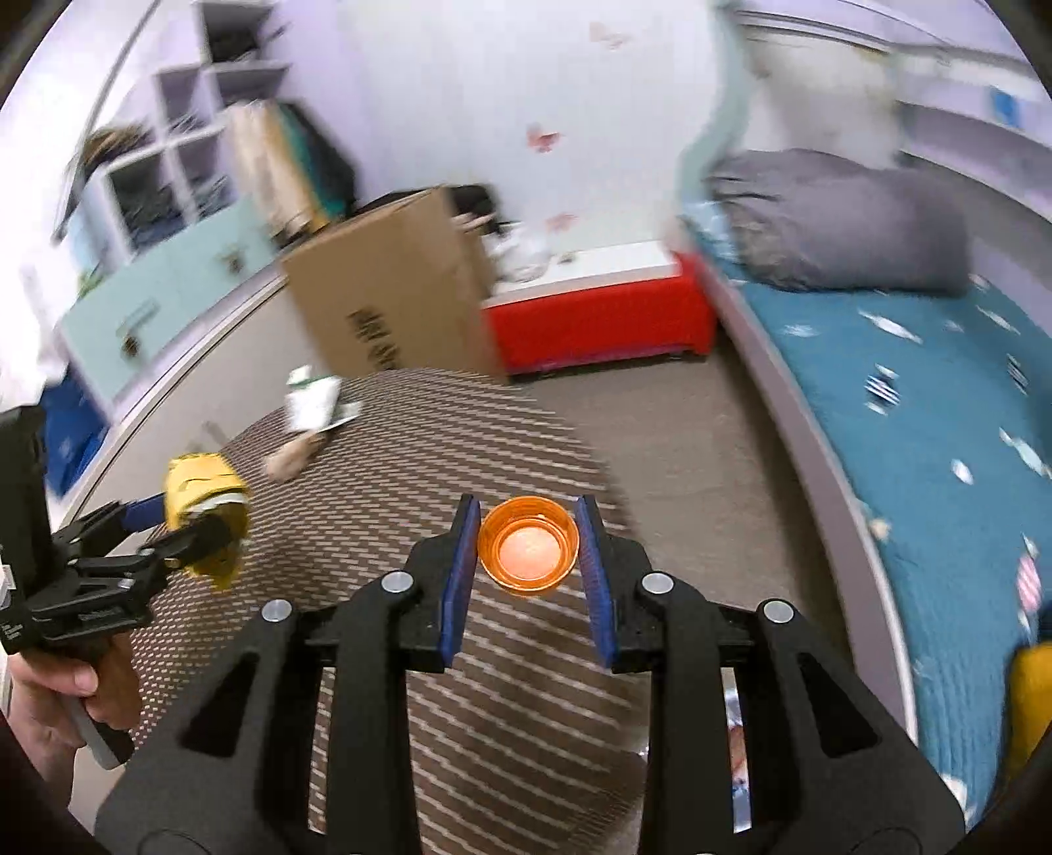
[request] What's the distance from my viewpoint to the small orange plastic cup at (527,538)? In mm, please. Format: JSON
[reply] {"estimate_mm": 127}
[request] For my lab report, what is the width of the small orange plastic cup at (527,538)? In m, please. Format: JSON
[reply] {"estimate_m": 0.032}
